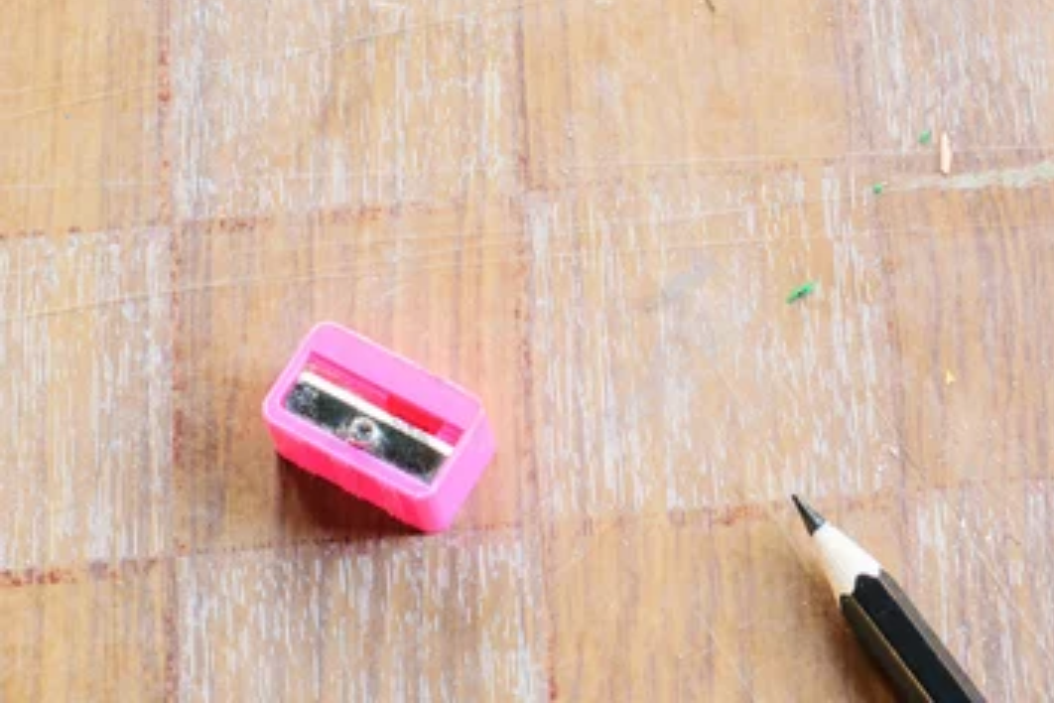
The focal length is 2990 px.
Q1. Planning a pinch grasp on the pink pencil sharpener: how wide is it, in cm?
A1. 1.7 centimetres.

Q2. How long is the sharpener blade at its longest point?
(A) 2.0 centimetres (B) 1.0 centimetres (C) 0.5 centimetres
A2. A

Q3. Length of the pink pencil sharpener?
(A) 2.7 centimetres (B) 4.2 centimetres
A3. A

